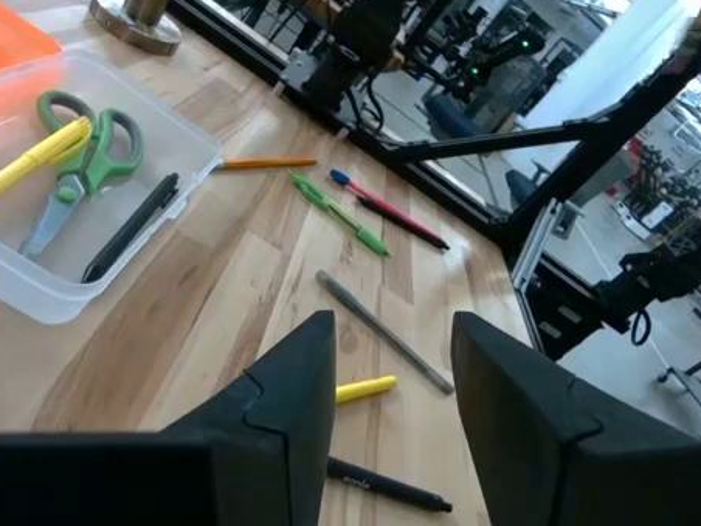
(1) Relative to my gripper, is the yellow marker located at <61, 146> on the left or the right?
Solution: left
(2) Robot, how far forward along the tool axis is the yellow marker located at <61, 146> from your fingertips in centimeters? No need to be exact.
Solution: 23 centimeters
(3) how far till the fingertips are even with the black pen located at <357, 477>
In centimeters, please. No need to be exact.
Solution: 14 centimeters
(4) How far must the end effector travel sideways and vertically to aim directly at the black pen located at <357, 477> in centimeters? No need to be exact.
Solution: 1 centimeter to the left and 17 centimeters down
